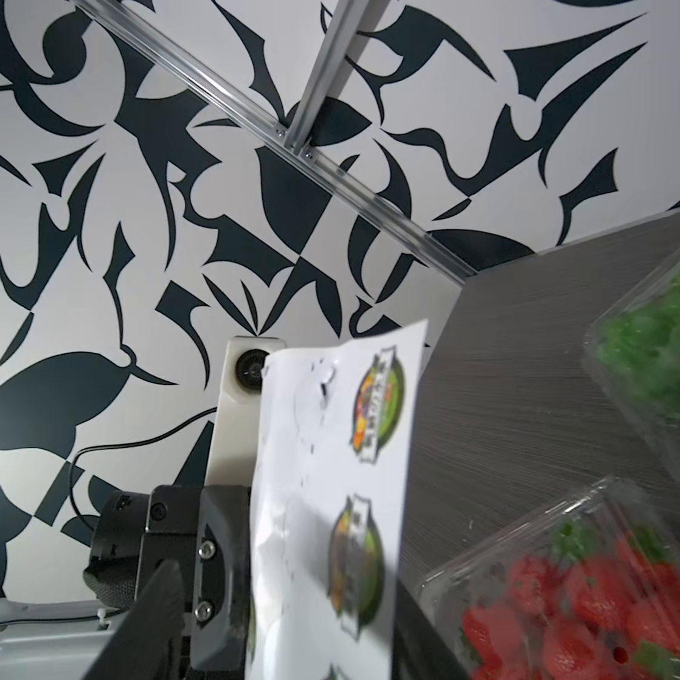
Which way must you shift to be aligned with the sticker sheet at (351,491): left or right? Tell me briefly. Relative to the gripper, the sticker sheet at (351,491) is on the right.
